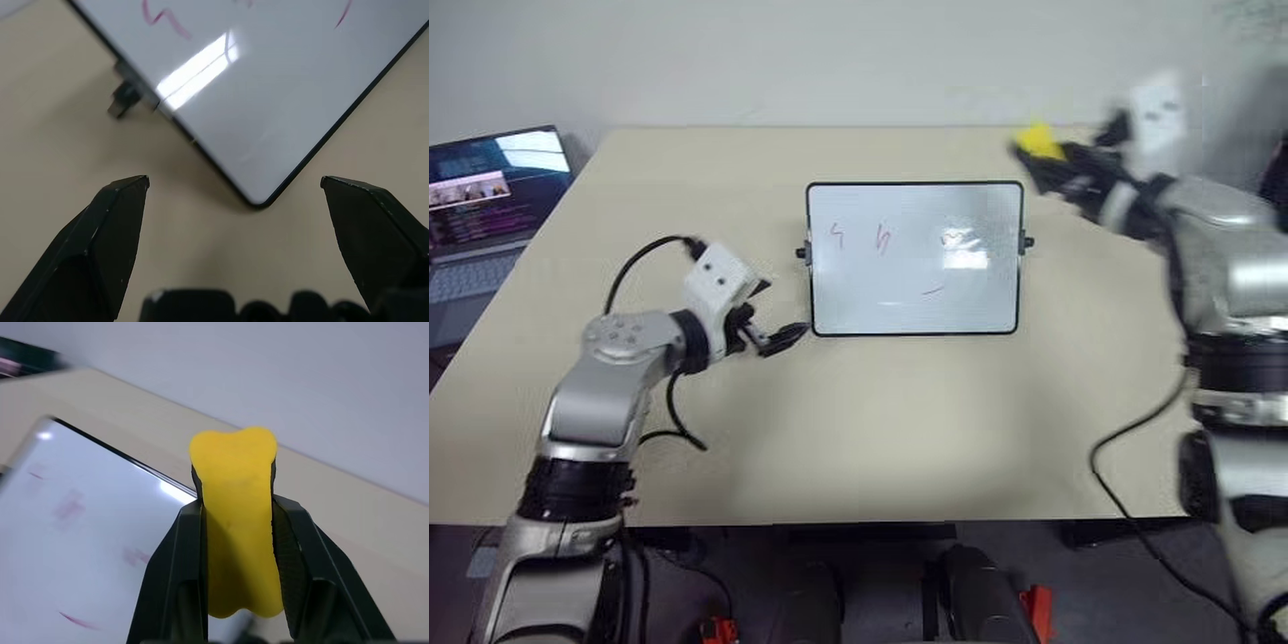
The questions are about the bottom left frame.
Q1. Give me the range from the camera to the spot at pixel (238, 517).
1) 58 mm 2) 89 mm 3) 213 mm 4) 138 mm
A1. 2) 89 mm

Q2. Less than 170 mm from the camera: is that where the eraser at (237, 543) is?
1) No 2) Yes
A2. 2) Yes

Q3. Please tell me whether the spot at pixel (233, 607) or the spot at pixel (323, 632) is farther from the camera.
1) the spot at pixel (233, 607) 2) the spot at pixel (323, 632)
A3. 1) the spot at pixel (233, 607)

